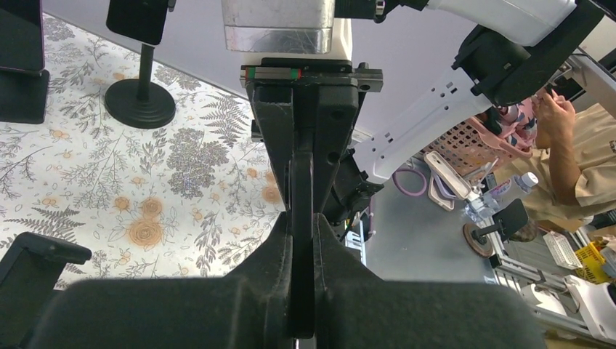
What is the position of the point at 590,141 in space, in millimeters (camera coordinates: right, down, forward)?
(927, -120, 1020)

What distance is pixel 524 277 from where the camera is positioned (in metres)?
0.775

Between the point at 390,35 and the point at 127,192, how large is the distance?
1.943ft

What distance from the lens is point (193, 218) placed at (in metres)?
0.480

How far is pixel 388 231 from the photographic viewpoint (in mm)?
664

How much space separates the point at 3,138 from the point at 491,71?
637mm

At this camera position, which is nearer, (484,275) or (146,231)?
(146,231)

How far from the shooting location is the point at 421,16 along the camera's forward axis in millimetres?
636

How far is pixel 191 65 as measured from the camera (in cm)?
69.2

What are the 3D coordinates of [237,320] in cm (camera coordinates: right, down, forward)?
(-0.8, 1.6, 3.5)

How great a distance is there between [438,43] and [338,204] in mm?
430

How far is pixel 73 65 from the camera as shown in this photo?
1.786 feet

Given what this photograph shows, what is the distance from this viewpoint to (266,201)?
0.564m

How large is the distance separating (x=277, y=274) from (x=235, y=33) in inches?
3.51

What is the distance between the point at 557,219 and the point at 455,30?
0.862m

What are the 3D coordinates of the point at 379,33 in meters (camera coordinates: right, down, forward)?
(0.151, -0.312, 0.670)

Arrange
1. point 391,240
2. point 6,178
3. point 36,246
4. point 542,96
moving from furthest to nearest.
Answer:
1. point 542,96
2. point 391,240
3. point 6,178
4. point 36,246

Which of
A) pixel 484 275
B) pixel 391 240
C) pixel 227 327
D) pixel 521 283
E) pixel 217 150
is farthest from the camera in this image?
pixel 521 283

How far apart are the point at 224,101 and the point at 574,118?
111.9 centimetres

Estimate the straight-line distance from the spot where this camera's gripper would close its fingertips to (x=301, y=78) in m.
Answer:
0.075

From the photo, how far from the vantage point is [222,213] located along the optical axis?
0.510 m

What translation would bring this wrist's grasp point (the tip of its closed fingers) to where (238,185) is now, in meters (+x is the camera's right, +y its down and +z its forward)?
(-0.124, -0.006, 0.408)

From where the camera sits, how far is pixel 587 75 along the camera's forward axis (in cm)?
71.4

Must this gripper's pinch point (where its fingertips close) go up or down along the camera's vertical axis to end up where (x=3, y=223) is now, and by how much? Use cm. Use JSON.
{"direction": "down", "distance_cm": 3.5}

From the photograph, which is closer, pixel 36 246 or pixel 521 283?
pixel 36 246

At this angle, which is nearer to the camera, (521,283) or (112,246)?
(112,246)

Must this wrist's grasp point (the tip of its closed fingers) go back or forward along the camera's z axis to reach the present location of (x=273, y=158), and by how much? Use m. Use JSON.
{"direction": "forward", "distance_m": 0.047}
